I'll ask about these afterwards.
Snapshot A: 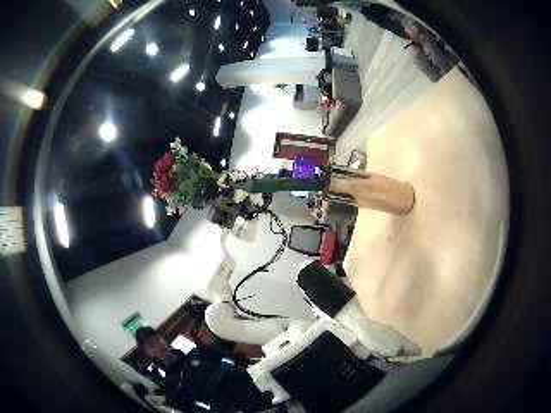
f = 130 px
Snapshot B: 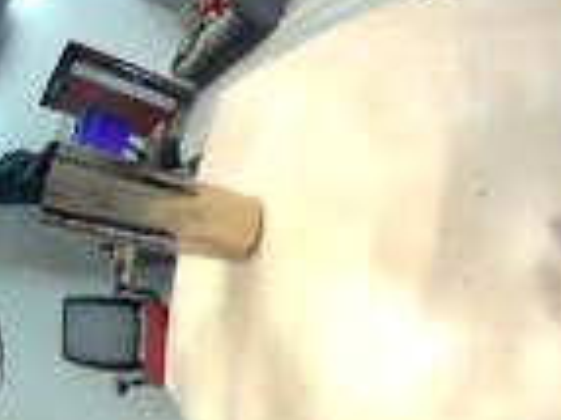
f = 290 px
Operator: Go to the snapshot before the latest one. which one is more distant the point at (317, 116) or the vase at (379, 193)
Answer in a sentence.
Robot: Out of the point at (317, 116) and the vase at (379, 193), the one further from the camera is the point at (317, 116).
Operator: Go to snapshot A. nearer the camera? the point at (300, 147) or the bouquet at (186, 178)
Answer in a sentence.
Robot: Of the point at (300, 147) and the bouquet at (186, 178), the shallower in depth is the bouquet at (186, 178).
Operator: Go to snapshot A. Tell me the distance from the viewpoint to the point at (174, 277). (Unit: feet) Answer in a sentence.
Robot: The distance between the camera and the point at (174, 277) comes out to 5.3 feet.
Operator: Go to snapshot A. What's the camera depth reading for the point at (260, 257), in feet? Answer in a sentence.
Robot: The point at (260, 257) lies at roughly 7.6 feet from the camera.
